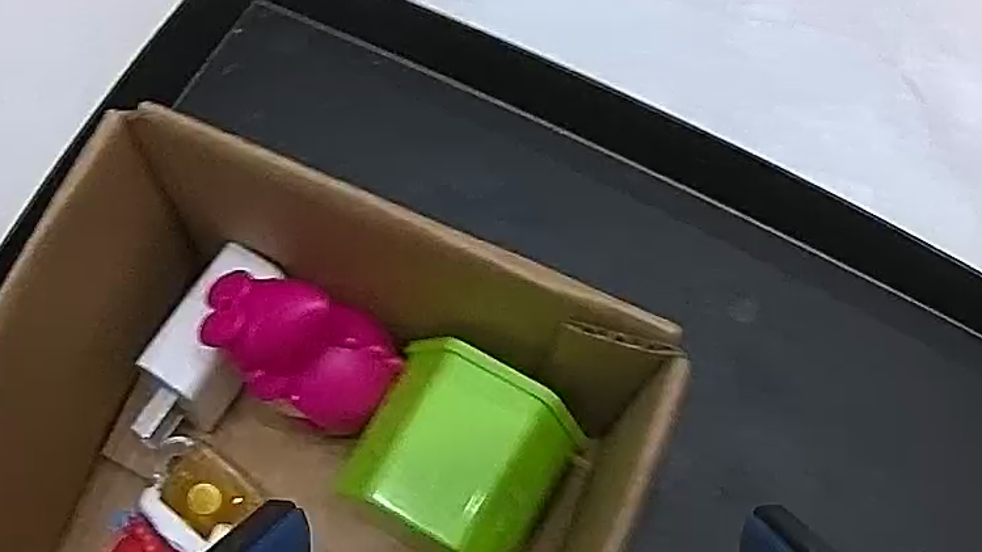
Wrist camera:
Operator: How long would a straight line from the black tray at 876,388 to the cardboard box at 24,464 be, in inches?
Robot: 10.9
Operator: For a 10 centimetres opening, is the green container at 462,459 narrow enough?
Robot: Yes.
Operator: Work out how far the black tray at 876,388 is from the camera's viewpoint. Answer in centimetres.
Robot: 32.8
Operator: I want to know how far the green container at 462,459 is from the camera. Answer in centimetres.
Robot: 25.6
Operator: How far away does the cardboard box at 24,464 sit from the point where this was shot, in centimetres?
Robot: 24.3
